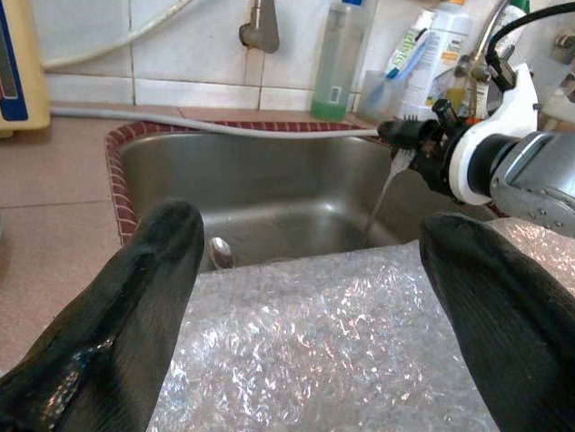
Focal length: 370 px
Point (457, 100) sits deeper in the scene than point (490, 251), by 25 inches.
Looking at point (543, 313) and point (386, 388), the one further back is point (386, 388).
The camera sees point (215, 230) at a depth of 21 inches.
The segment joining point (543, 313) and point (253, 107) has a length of 23 inches.
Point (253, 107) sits 23 inches from the camera.
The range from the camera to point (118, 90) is 19 inches.
